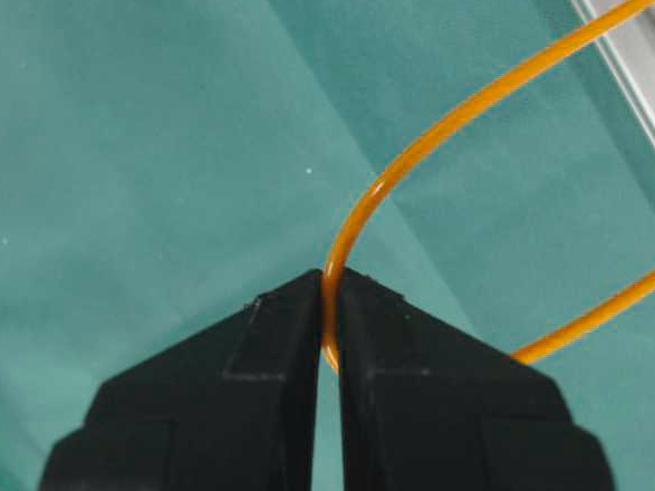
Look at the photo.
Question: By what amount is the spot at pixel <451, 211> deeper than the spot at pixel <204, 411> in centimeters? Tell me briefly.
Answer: About 21.4cm.

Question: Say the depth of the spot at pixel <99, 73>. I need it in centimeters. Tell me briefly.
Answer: Somewhere near 30.0cm.

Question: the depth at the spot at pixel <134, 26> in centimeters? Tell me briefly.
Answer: About 29.1cm.

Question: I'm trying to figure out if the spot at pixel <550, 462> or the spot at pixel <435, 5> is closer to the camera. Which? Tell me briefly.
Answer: The spot at pixel <550, 462>.

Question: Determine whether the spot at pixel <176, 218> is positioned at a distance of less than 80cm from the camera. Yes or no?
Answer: yes

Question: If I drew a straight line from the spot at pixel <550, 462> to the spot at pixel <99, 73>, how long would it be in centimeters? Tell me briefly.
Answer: 27.4cm or so.

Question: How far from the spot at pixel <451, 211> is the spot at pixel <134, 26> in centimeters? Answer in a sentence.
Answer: My estimate is 14.7cm.

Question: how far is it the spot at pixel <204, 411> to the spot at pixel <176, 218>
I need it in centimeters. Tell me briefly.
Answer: Estimated: 24.7cm.

